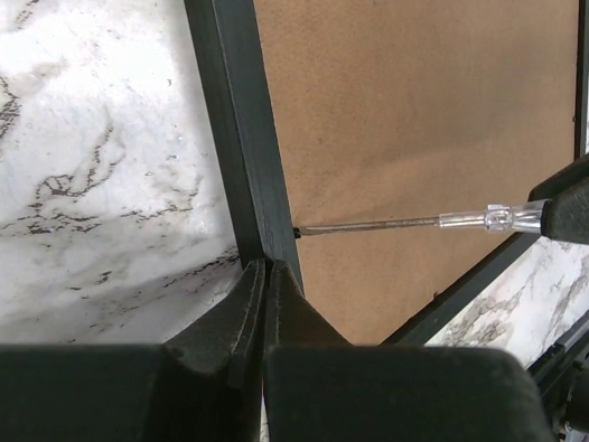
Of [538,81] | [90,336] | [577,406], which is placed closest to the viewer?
[90,336]

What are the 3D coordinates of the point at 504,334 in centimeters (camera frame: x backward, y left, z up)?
(-33.7, -16.1, -8.7)

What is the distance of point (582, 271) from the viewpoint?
18.15 inches

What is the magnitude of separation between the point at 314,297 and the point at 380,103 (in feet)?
0.281

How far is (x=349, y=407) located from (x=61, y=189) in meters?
0.110

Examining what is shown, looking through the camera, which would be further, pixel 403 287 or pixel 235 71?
pixel 403 287

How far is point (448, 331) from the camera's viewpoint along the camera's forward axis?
274 millimetres

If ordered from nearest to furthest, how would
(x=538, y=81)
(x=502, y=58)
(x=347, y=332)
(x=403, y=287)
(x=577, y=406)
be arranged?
(x=347, y=332) < (x=403, y=287) < (x=502, y=58) < (x=538, y=81) < (x=577, y=406)

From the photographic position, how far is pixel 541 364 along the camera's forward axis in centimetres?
40.8

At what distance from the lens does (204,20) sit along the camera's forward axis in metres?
0.128

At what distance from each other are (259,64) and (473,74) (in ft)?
0.481

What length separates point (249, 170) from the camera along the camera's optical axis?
0.459 ft

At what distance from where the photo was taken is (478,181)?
25.2cm

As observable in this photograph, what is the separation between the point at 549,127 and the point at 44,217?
334 mm

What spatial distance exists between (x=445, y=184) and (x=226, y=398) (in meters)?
0.198

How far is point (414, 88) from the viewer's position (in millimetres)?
201

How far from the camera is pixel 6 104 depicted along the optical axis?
0.344ft

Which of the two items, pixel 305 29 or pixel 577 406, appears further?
pixel 577 406

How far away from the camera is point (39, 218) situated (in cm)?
11.3

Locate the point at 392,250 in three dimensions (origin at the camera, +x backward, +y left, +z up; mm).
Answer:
(-204, -45, -13)

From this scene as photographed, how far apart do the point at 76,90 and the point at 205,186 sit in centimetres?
4.8

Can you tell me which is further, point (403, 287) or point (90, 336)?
point (403, 287)

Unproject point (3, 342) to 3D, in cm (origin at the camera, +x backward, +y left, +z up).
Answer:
(-11.2, 7.5, -3.2)
